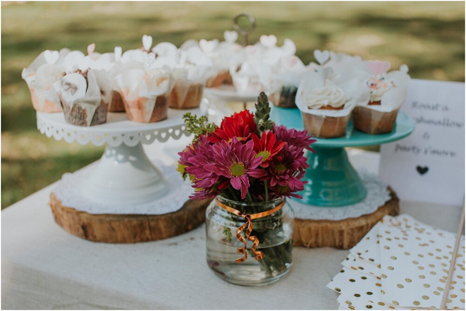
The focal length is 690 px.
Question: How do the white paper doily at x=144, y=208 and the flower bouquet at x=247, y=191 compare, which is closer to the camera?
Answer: the flower bouquet

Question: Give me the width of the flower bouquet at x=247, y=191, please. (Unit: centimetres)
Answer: 15 cm

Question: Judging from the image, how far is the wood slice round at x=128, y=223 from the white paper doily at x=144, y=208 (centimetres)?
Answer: 4 cm

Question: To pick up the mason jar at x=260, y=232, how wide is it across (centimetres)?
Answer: 12 cm

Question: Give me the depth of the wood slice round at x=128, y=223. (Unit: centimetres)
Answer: 109 cm

